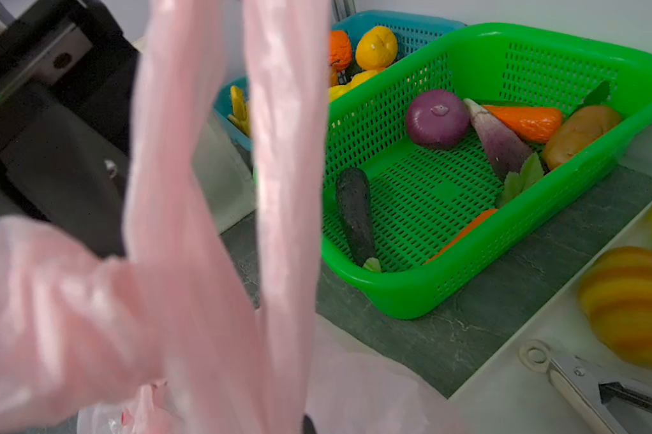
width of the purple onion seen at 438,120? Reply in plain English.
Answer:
The purple onion seen at 438,120 has a width of 7.4 cm.
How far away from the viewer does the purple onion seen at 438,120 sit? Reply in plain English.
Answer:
The distance between the lens and the purple onion seen at 438,120 is 51.5 cm.
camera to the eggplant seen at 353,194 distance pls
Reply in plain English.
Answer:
The eggplant seen at 353,194 has a depth from the camera of 48.3 cm.
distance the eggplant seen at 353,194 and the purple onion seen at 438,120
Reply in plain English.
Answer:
distance from the eggplant seen at 353,194 to the purple onion seen at 438,120 is roughly 14.0 cm
